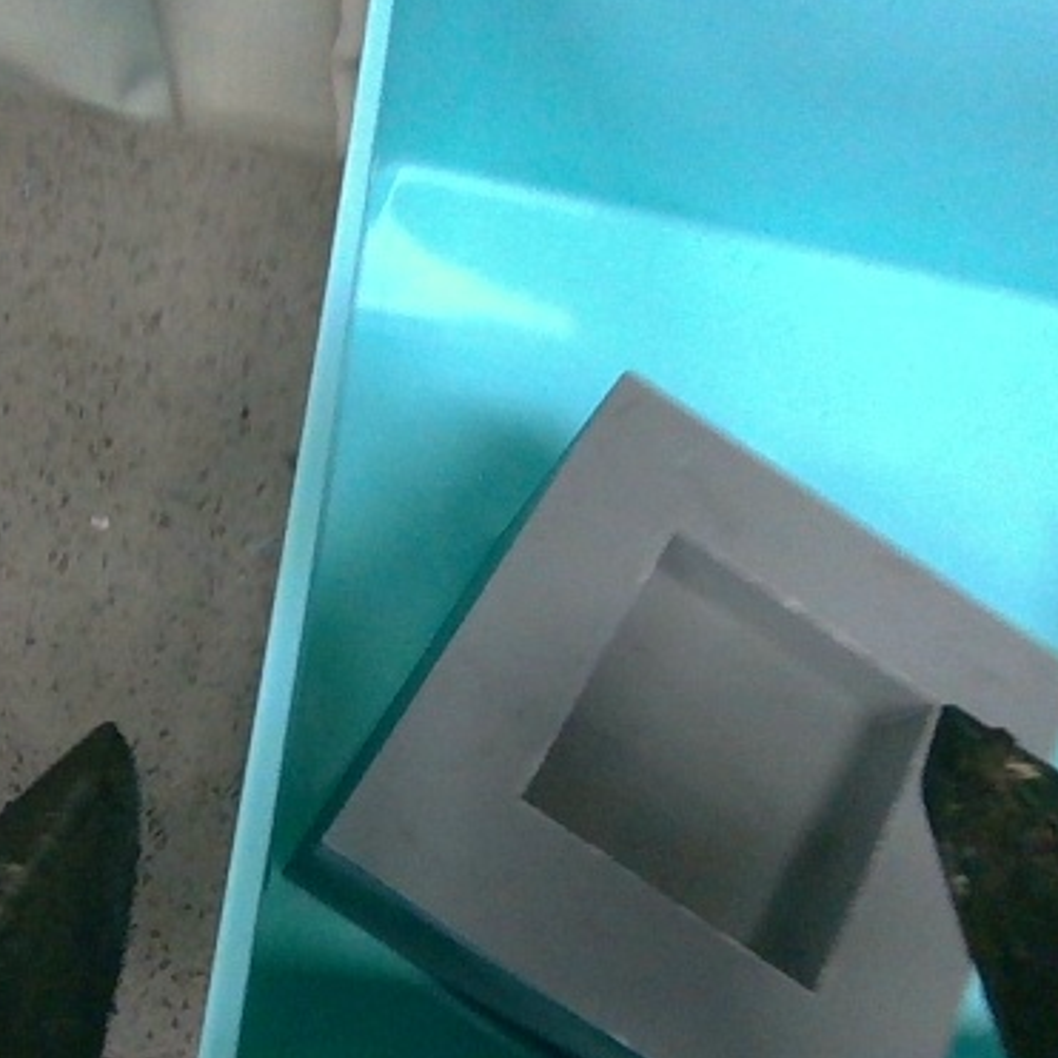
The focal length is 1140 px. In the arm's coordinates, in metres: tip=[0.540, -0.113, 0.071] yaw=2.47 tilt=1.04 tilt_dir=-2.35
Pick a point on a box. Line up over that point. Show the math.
Box: pixel (919, 169)
Going straight down, the gripper lands at: (404, 884)
Gap right in the picture ~ 0.130 m
Gap up in the picture ~ 0.182 m
Picture right, in the arm's axes = (cos(yaw), sin(yaw)) = (cos(2.47), sin(2.47)) = (-0.783, 0.622)
Picture up, in the arm's axes = (-sin(yaw), cos(yaw)) = (-0.622, -0.783)
Move = gap right * picture right + gap up * picture up = 0.130 * (-0.783, 0.622) + 0.182 * (-0.622, -0.783) = (-0.215, -0.062) m
Goal = tip + move = (0.540, -0.113) + (-0.215, -0.062) = (0.325, -0.175) m
Distance to move = sqrt((-0.215)**2 + (-0.062)**2) = 0.224 m
Lined up before moving (within 0.02 m)? 0.224 >= 0.02, so no
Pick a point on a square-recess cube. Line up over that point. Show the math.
Square-recess cube: pixel (628, 817)
Going straight down, the gripper lands at: (404, 884)
Gap right in the picture ~ 0.035 m
Gap up in the picture ~ 0.012 m
Picture right, in the arm's axes = (cos(yaw), sin(yaw)) = (cos(2.47), sin(2.47)) = (-0.783, 0.622)
Picture up, in the arm's axes = (-sin(yaw), cos(yaw)) = (-0.622, -0.783)
Move = gap right * picture right + gap up * picture up = 0.035 * (-0.783, 0.622) + 0.012 * (-0.622, -0.783) = (-0.035, 0.012) m
Goal = tip + move = (0.540, -0.113) + (-0.035, 0.012) = (0.505, -0.101) m
Distance to move = sqrt((-0.035)**2 + 0.012**2) = 0.037 m
Lined up before moving (within 0.02 m)? 0.037 >= 0.02, so no
